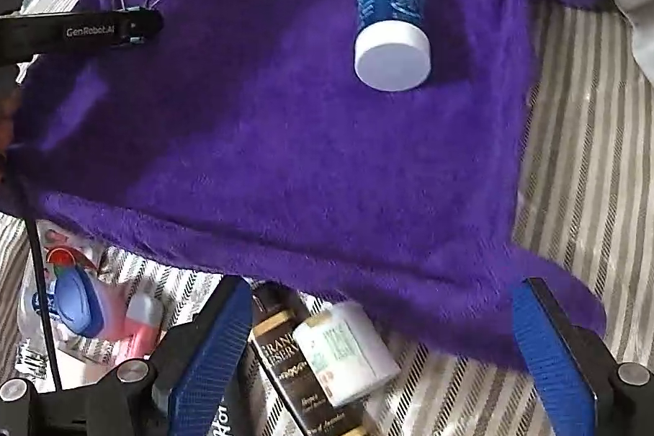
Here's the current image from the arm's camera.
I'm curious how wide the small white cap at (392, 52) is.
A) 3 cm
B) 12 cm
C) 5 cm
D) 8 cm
A
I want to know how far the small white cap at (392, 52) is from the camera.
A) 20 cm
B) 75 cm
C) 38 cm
A
